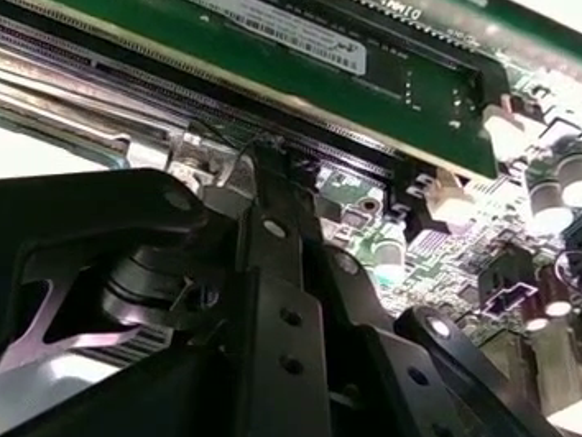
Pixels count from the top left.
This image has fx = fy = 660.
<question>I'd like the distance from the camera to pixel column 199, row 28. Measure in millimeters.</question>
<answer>Maybe 102 mm.</answer>
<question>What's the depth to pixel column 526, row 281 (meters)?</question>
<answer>It's 0.164 m away.</answer>
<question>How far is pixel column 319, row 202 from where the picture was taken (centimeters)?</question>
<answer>Maybe 16.2 cm.</answer>
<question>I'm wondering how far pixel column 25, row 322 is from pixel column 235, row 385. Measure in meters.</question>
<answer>Around 0.035 m.</answer>
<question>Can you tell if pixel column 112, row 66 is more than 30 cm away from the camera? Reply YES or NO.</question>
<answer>NO</answer>
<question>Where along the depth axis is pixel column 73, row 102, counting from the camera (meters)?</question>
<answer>Around 0.145 m.</answer>
